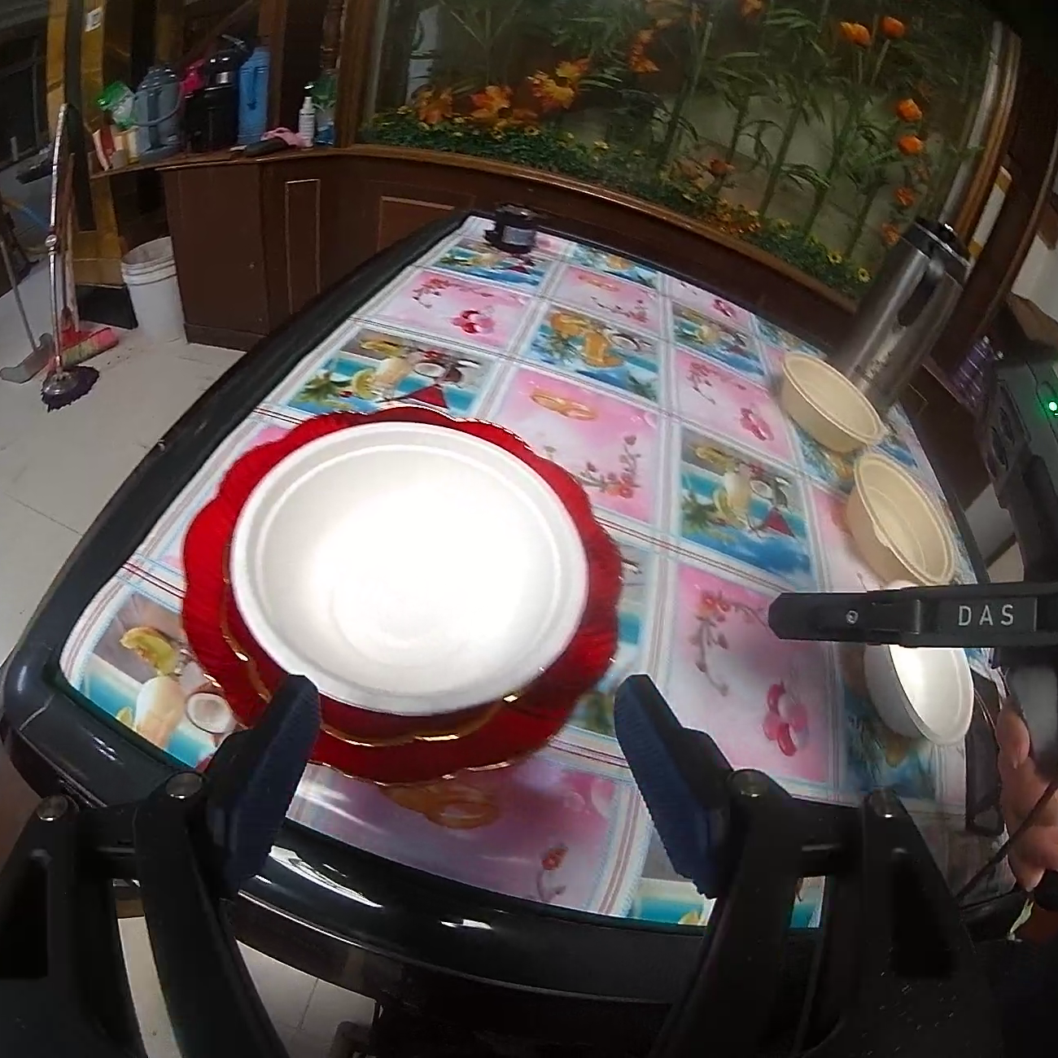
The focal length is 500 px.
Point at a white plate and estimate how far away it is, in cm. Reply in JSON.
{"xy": [408, 565], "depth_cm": 26.7}
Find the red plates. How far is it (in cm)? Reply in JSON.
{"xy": [209, 521], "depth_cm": 21.9}
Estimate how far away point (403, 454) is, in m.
0.26
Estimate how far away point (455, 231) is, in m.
0.60
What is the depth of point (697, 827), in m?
0.07
